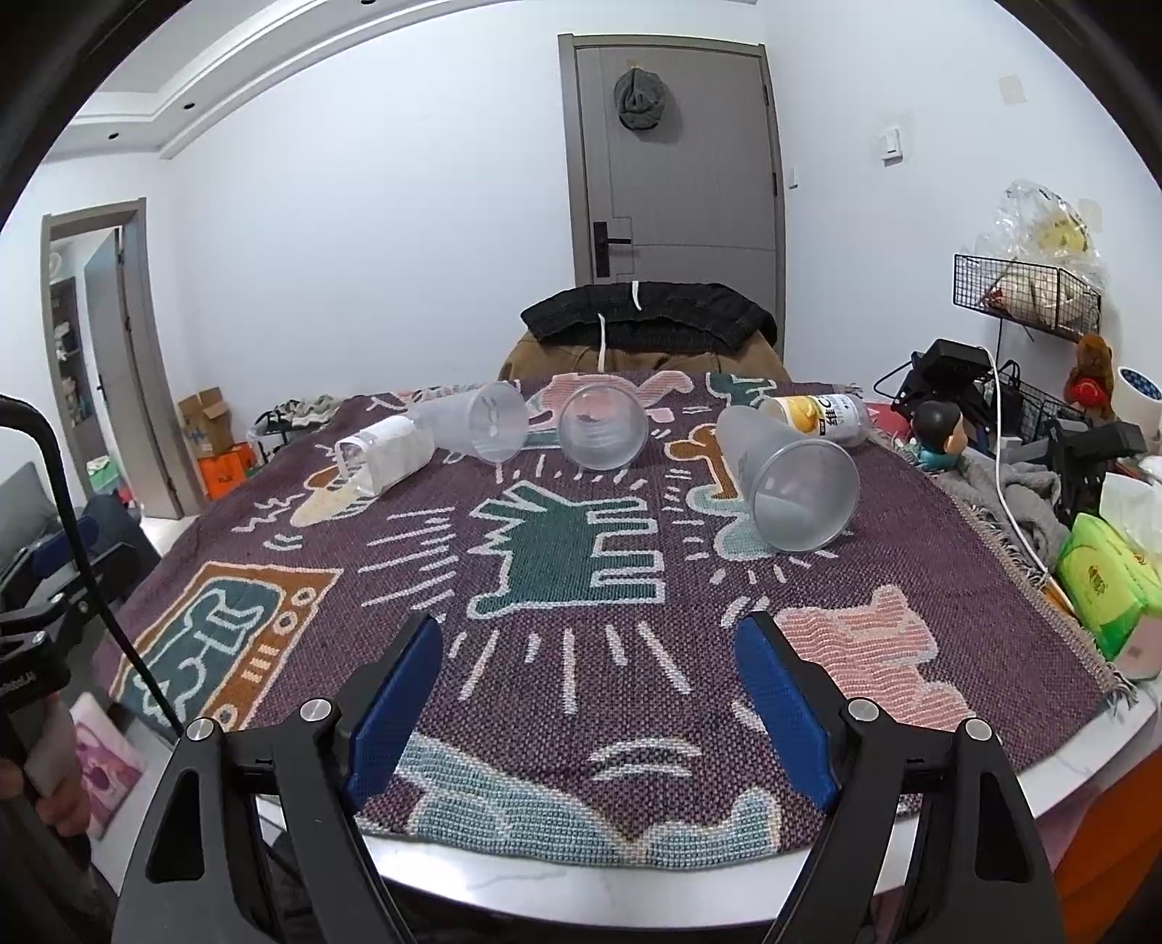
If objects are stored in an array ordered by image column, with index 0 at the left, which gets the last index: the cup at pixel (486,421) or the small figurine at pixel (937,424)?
the small figurine
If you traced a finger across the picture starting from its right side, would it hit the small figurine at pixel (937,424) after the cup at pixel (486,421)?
no
